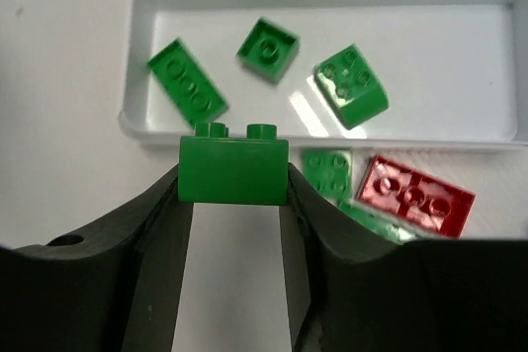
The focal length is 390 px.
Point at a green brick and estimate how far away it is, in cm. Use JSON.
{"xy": [223, 169], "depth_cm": 11.9}
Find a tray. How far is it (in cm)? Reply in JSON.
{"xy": [481, 82], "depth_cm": 25.9}
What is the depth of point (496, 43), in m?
0.261
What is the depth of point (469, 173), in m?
0.257
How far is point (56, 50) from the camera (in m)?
0.319
